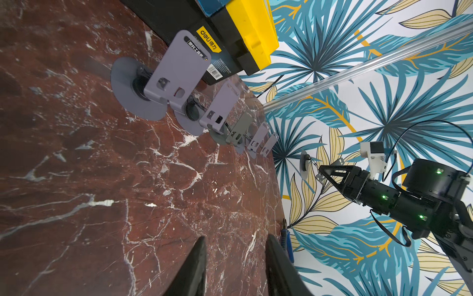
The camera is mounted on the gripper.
- The gripper must shift which way to line up with the yellow label, left or right?
= left
- How much do I need to move up or down, in my own frame, to center the gripper on the yellow label? (Unit: centimetres) Roughly is fine. Leave out the unit. Use signs: + is up.
= 12
